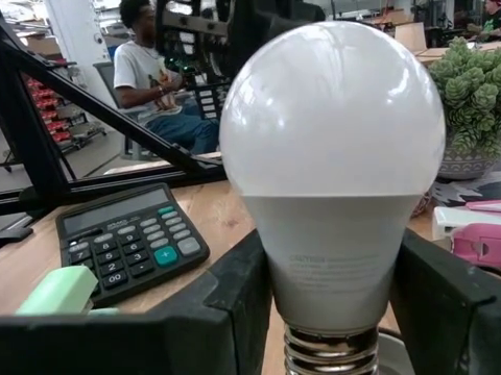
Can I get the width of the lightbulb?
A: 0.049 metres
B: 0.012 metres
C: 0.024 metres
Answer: A
